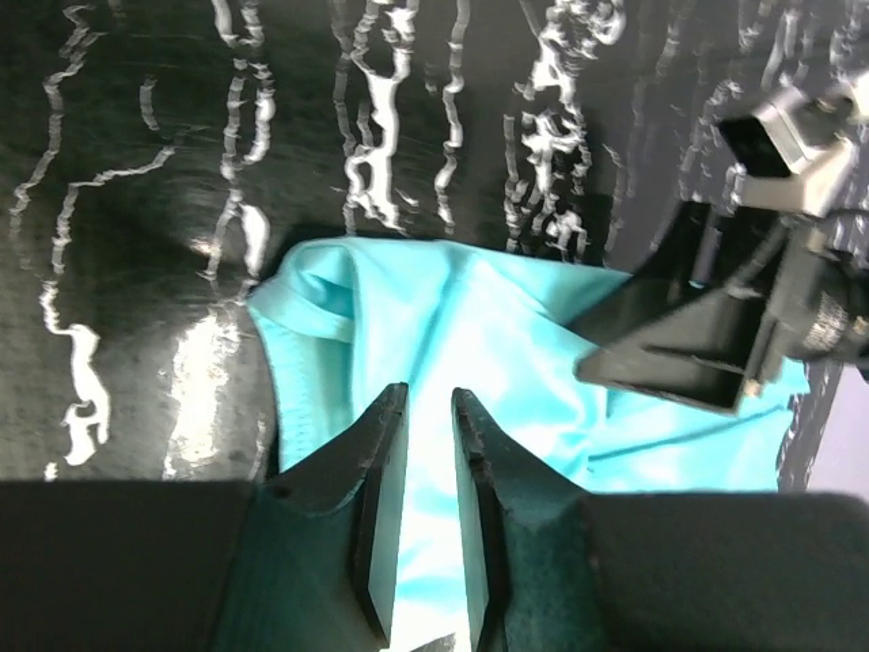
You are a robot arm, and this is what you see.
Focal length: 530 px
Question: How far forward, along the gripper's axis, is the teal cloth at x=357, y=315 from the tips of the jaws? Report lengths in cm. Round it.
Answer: Around 6 cm forward.

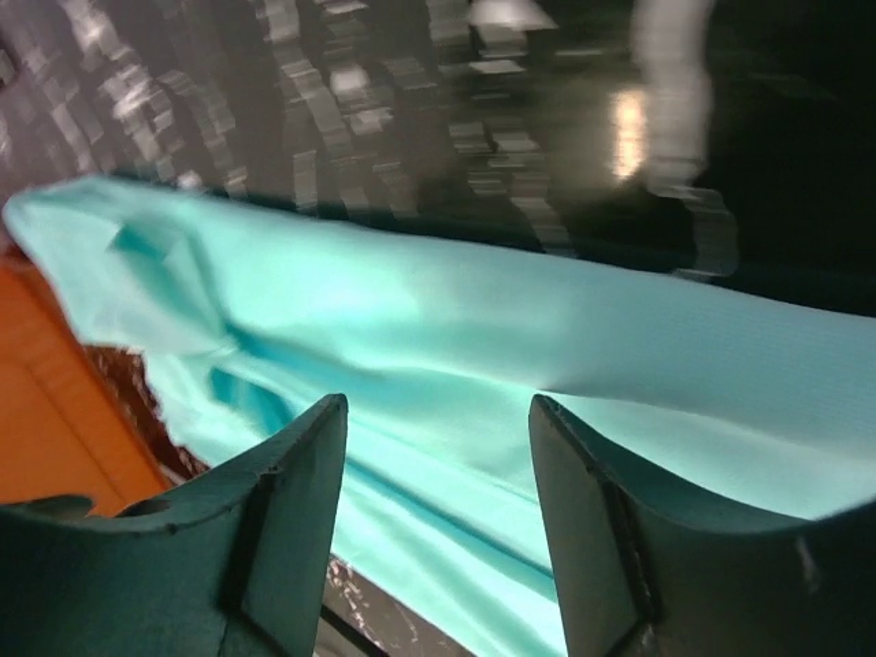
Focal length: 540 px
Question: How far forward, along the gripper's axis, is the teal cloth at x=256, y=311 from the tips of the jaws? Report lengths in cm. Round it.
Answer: Around 8 cm forward.

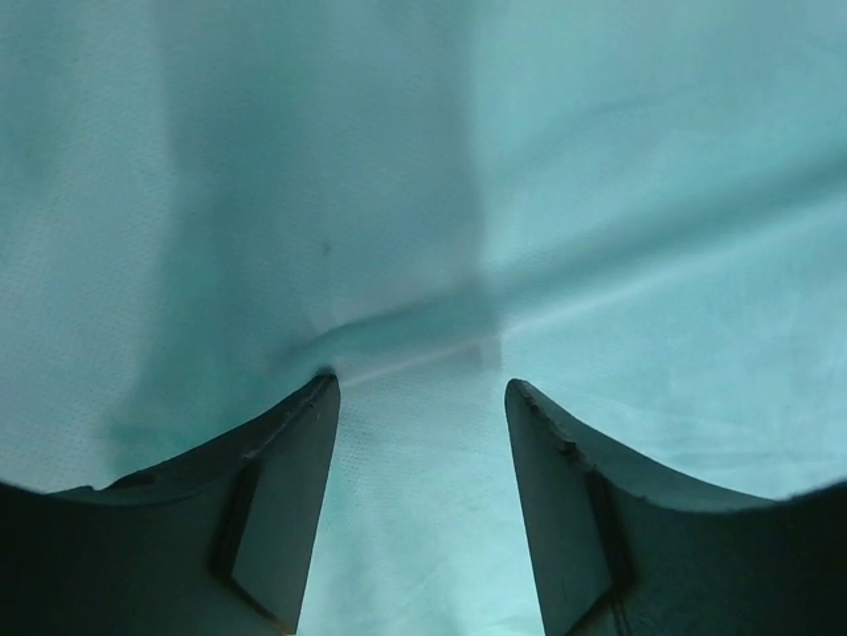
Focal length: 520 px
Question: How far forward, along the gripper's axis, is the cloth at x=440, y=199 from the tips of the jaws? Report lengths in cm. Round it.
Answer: Around 3 cm forward.

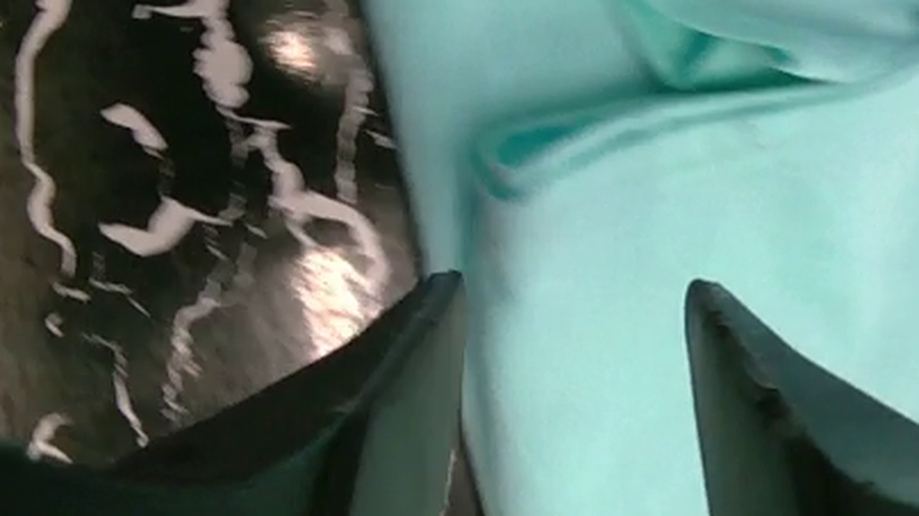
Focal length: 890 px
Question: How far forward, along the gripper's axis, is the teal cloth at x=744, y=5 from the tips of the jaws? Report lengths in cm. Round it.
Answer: Around 9 cm forward.

